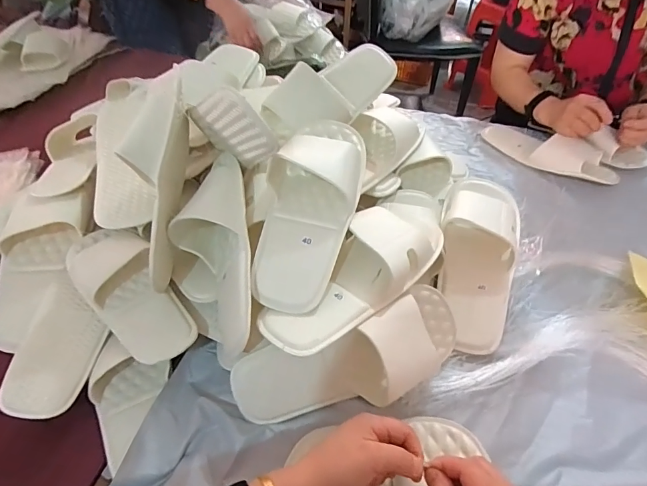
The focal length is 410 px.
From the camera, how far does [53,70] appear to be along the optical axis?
1.094m

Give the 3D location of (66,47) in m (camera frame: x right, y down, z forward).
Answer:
(-0.717, -0.546, 1.138)

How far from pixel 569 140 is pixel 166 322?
0.814 m

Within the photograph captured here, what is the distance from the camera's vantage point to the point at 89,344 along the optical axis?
48.5 centimetres

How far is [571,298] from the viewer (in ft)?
1.944

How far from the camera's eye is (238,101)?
0.405 m

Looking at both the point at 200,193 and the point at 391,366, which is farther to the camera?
the point at 200,193

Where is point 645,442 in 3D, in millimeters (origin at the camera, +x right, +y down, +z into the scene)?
(364, 224, 460)

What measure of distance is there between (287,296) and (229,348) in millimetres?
83

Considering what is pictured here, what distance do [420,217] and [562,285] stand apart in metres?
0.234

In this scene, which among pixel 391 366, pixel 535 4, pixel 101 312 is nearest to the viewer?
pixel 391 366

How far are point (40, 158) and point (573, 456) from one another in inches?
37.88

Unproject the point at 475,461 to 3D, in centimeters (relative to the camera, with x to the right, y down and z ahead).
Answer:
(13.5, 19.3, 36.1)

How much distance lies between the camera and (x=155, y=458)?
0.434 metres

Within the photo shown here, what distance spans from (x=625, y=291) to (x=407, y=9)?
161.8 centimetres

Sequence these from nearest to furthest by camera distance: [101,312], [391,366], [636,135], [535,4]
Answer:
[391,366], [101,312], [636,135], [535,4]

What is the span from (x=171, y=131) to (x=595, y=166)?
75.7cm

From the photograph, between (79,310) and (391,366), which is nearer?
(391,366)

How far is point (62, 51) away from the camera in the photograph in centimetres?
112.8

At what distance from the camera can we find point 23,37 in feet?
3.515

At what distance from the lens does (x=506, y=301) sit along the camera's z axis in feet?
1.832

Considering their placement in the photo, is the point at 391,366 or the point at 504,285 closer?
the point at 391,366

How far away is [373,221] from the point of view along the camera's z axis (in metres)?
0.508
